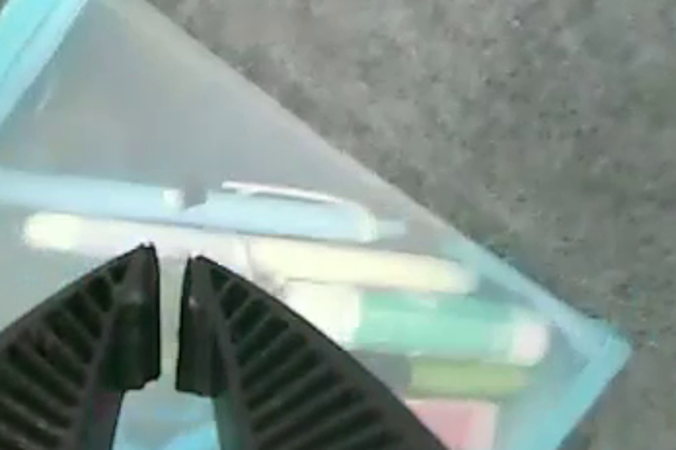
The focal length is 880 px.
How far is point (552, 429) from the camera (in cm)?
29.4
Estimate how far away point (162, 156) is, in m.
0.27
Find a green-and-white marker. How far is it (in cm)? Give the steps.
Position in the image: (402, 324)
Edge pixels: (412, 356), (418, 297)
Size in pixels = sqrt((418 - 412)**2 + (356 - 297)**2) = 59 px
Real size ~ 1.8 cm
Distance = focal length * real size / size in pixels = 880 * 1.8 / 59 = 26.8 cm
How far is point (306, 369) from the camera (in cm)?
10.8
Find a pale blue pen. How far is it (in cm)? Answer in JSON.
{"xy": [238, 207], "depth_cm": 26.8}
